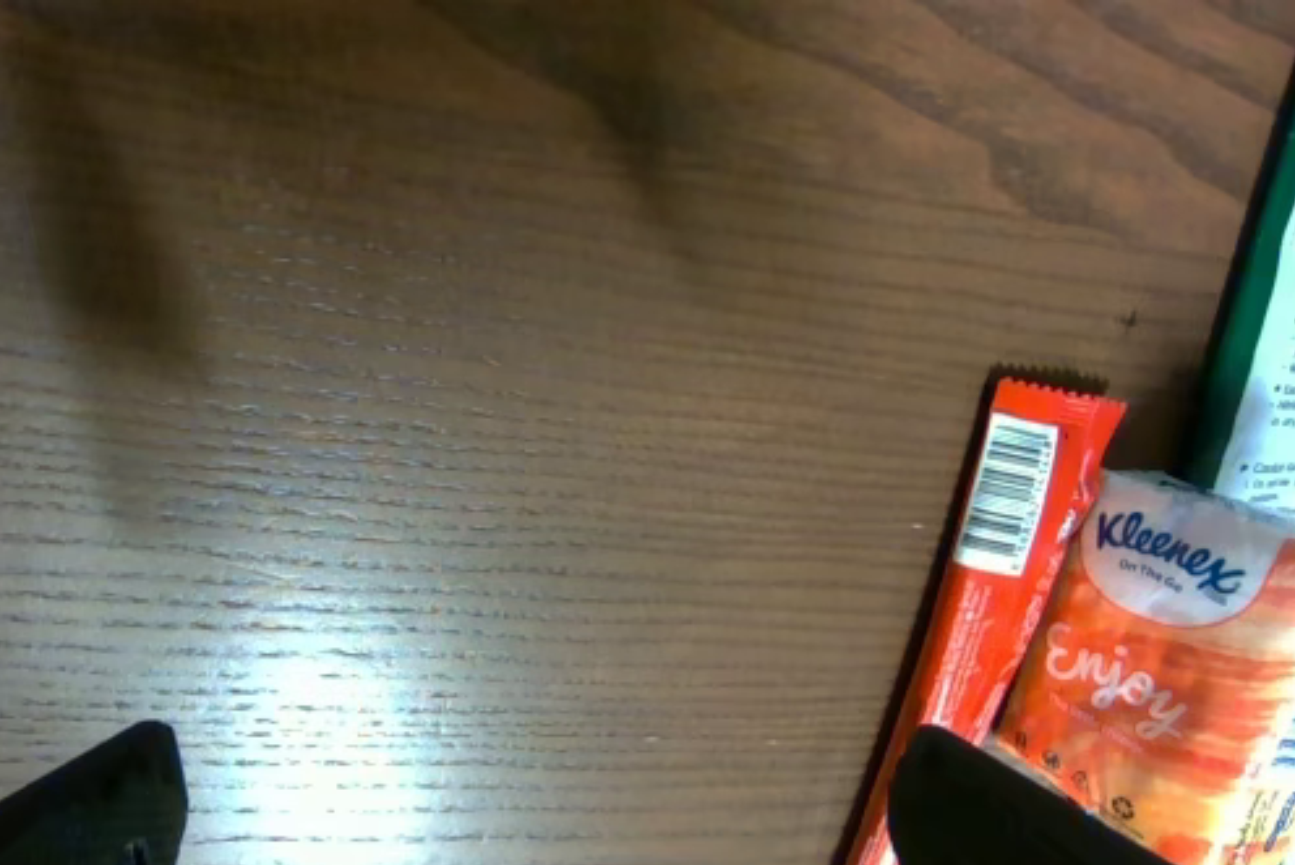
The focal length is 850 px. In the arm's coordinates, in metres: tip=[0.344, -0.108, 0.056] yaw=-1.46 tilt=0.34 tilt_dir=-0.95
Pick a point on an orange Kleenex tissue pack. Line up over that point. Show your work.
Orange Kleenex tissue pack: pixel (1178, 717)
Where the gripper would land: (420, 553)
Gap right in the picture ≈ 0.144 m
Gap up in the picture ≈ -0.033 m
Picture right, in the arm's axes = (cos(yaw), sin(yaw)) = (cos(-1.46), sin(-1.46)) = (0.111, -0.994)
Picture up, in the arm's axes = (-sin(yaw), cos(yaw)) = (0.994, 0.111)
Move = gap right · picture right + gap up · picture up = 0.144 · (0.111, -0.994) + (-0.033) · (0.994, 0.111) = (-0.017, -0.147) m
Goal = tip + move = (0.344, -0.108) + (-0.017, -0.147) = (0.327, -0.255) m
Length of the move = √((-0.017)² + (-0.147)²) = 0.148 m
Lined up before moving (within 0.02 m)? 0.148 ≥ 0.02, so no
